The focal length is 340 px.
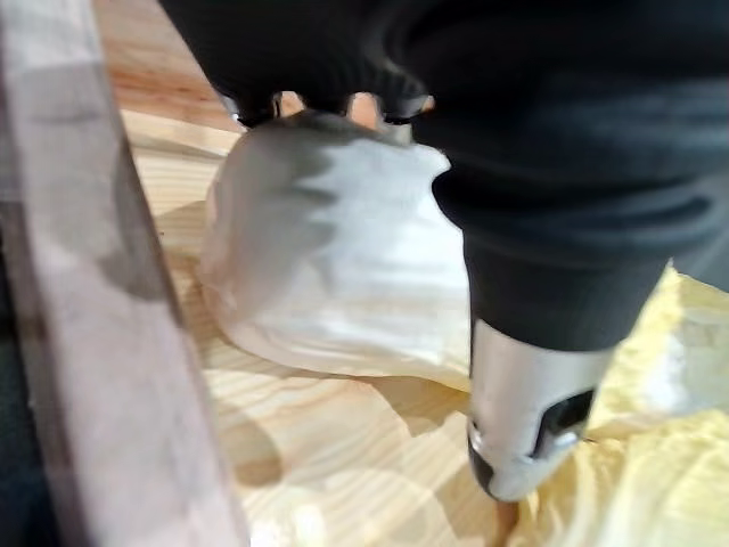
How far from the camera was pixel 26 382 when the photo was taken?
72 millimetres

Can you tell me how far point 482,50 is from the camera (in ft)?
0.16

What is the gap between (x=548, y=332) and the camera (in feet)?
0.21

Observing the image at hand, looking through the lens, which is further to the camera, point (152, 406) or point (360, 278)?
point (360, 278)

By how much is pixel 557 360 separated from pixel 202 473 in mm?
75

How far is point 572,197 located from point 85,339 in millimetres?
99

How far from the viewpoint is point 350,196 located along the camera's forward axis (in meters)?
0.13

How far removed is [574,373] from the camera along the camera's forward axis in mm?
69

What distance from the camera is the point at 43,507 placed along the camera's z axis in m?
0.06

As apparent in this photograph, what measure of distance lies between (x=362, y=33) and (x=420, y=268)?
73 mm

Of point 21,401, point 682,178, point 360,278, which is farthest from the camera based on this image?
point 360,278

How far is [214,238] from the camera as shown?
5.18 inches

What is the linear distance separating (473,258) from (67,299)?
0.09 meters

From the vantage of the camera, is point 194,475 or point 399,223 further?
point 399,223

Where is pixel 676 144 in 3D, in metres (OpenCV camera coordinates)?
(0.040, -0.018, 0.045)

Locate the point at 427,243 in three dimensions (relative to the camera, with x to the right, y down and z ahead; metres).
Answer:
(0.019, -0.015, 0.123)

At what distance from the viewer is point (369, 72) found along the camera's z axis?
0.08 meters

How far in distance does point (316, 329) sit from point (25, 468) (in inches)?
3.02

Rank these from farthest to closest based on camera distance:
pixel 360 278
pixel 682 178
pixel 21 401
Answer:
pixel 360 278 → pixel 21 401 → pixel 682 178

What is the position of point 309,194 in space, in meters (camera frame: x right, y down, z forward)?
(-0.023, -0.032, 0.124)

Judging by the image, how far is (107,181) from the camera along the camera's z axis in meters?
0.09
